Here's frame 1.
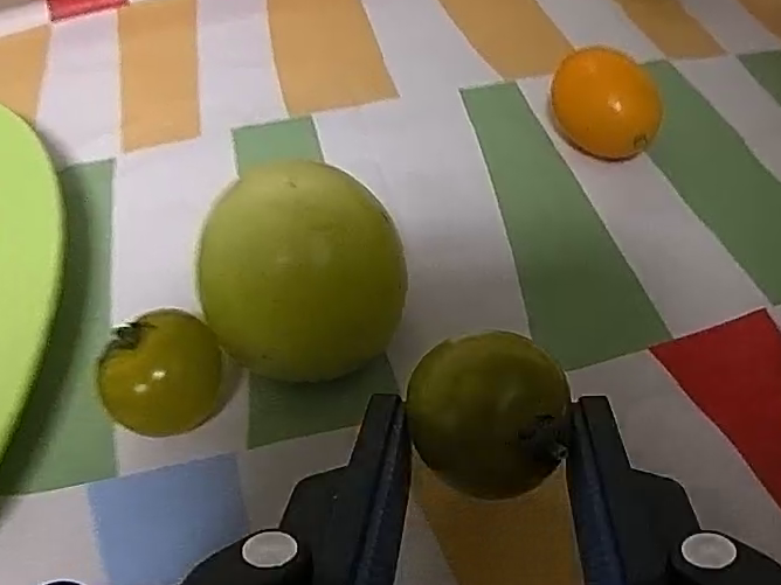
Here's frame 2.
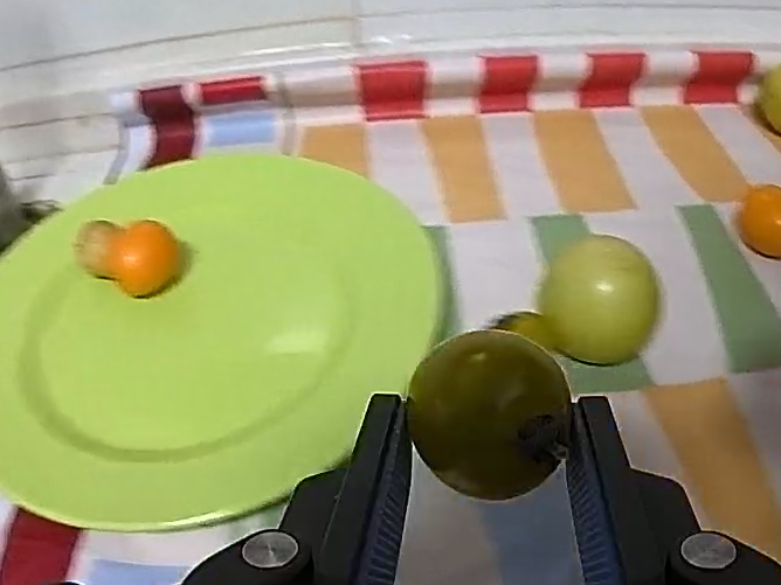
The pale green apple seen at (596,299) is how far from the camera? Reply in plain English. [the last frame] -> The pale green apple seen at (596,299) sits about 26.2 cm away.
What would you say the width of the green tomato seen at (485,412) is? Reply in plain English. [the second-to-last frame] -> It measures about 2.6 cm.
